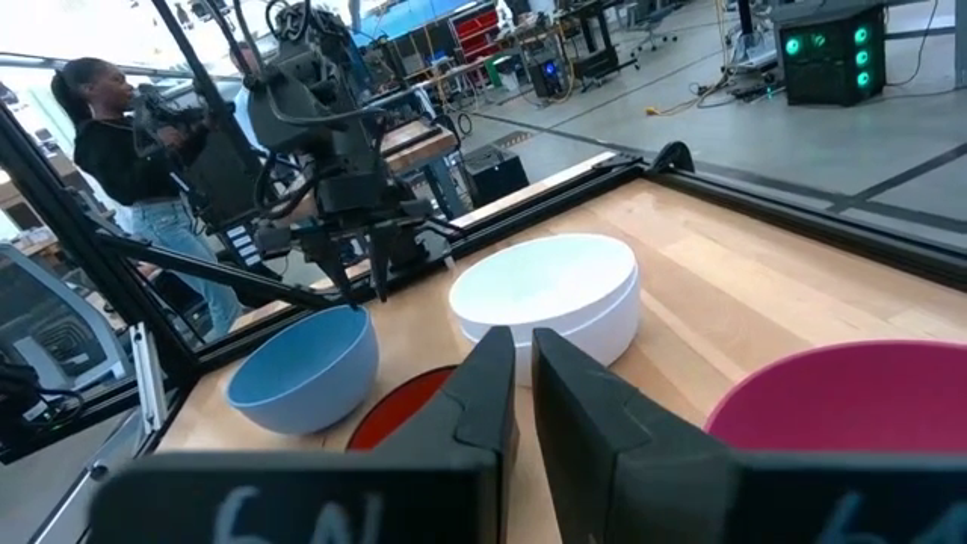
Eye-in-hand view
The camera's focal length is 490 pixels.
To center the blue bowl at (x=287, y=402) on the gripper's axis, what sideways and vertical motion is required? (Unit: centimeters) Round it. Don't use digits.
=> left by seventeen centimetres, then down by twenty centimetres
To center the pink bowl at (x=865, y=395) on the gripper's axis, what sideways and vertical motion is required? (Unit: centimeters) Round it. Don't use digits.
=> right by seventeen centimetres, then down by eight centimetres
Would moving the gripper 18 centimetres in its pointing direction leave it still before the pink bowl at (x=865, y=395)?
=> no
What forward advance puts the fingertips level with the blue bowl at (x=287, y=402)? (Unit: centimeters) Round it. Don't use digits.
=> twenty-five centimetres
